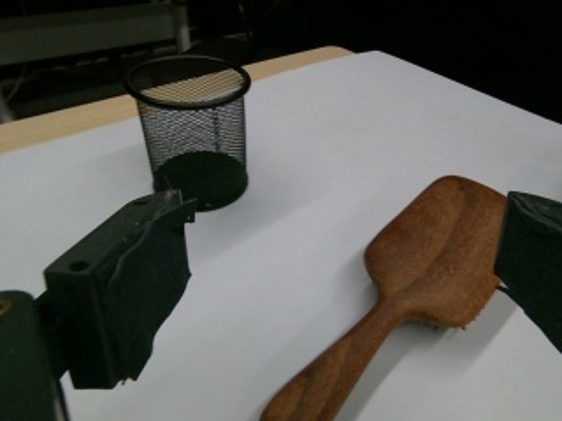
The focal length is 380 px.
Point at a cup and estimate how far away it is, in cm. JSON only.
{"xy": [187, 90], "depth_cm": 31.4}
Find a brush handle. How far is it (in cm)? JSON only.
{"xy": [308, 400], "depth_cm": 19.0}
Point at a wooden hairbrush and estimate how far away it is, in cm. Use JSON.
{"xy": [431, 255], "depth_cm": 24.8}
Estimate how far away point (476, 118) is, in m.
0.504
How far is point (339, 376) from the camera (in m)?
0.200
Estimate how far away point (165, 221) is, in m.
0.087
